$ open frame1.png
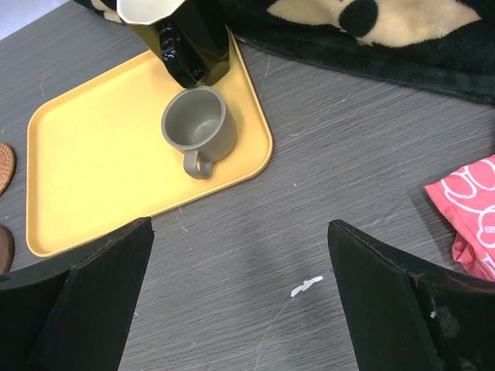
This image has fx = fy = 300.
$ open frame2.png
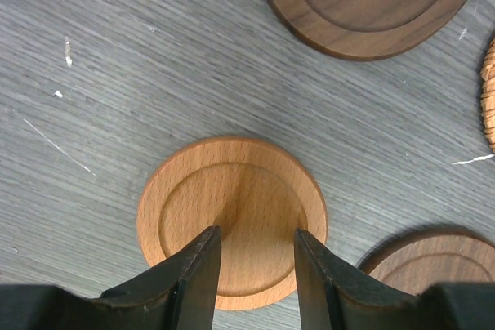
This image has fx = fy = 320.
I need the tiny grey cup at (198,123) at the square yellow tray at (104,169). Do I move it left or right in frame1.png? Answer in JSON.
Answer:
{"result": "left"}
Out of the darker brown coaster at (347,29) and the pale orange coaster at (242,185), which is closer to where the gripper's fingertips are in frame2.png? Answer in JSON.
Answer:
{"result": "pale orange coaster"}
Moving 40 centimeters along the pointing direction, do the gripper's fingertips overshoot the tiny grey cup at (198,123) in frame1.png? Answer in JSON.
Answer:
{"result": true}
